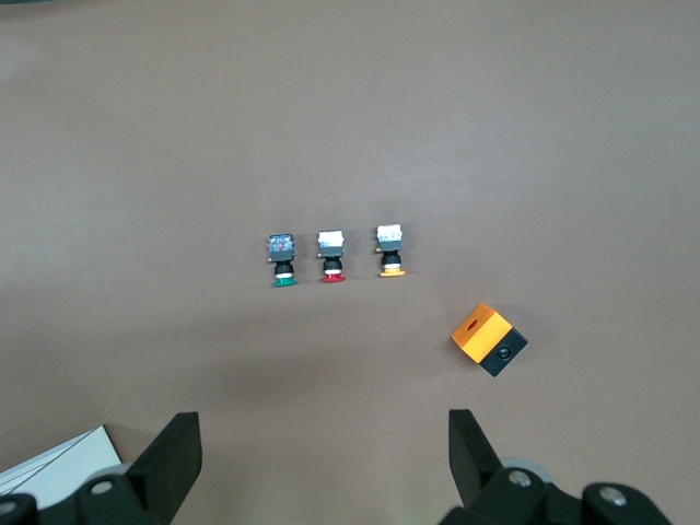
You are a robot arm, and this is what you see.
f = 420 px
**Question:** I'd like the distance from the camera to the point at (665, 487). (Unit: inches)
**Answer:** I'd estimate 26.9 inches.

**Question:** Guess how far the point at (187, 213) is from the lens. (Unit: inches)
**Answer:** I'd say 26.2 inches.

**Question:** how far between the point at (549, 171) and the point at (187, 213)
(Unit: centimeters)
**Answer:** ~56.5 centimeters

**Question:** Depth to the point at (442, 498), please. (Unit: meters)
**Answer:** Looks like 0.695 meters.

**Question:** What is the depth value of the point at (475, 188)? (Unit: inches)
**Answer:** The depth is 25.6 inches.

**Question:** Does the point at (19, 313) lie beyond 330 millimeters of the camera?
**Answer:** yes

